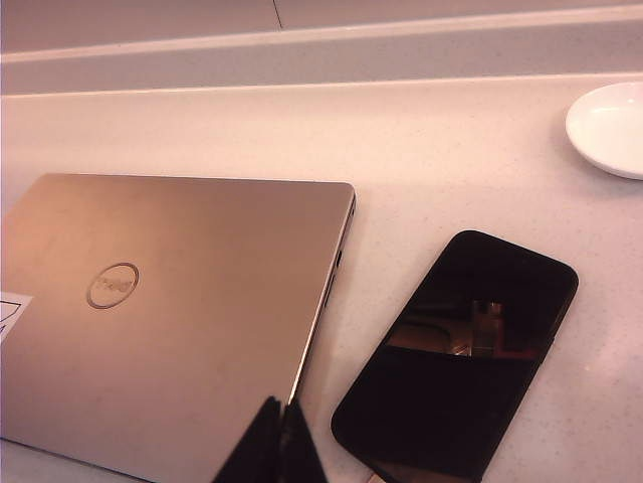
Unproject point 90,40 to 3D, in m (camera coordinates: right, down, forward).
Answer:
(-0.278, -0.234, 0.539)

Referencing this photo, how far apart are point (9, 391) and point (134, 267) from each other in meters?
0.112

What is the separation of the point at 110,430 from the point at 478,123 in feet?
1.173

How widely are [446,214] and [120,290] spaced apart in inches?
9.73

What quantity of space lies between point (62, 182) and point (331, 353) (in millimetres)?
320

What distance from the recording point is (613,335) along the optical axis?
0.262m

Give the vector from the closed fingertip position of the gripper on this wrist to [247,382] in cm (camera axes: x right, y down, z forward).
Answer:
(-3.8, 4.6, 17.2)

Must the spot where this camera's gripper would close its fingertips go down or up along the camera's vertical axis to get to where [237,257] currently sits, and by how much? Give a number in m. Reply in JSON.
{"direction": "up", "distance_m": 0.025}

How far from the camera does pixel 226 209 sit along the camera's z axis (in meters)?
0.365

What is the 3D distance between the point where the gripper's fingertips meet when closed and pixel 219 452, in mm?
176

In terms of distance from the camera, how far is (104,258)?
36.1cm

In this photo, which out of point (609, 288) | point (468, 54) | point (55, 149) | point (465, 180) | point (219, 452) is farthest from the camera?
point (55, 149)

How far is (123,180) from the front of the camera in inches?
16.49

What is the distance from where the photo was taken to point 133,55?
1.710ft

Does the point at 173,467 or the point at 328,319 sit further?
the point at 328,319

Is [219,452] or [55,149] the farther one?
[55,149]

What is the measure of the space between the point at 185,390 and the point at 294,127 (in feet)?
0.892

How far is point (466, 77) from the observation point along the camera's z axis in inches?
17.17

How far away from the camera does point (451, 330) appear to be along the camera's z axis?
0.273 meters

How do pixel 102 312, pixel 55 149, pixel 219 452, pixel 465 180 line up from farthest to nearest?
1. pixel 55 149
2. pixel 465 180
3. pixel 102 312
4. pixel 219 452

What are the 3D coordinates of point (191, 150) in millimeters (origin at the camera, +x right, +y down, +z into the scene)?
(-137, -90, 462)

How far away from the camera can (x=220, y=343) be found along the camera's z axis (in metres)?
0.289

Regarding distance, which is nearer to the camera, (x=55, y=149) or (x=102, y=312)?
(x=102, y=312)

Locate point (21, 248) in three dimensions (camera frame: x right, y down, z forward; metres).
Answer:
(-0.260, 0.007, 0.390)

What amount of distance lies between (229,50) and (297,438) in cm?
47.3

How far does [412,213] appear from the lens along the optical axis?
34.9 cm

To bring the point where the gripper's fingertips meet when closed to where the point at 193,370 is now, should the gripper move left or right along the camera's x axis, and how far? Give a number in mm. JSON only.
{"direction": "left", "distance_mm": 73}
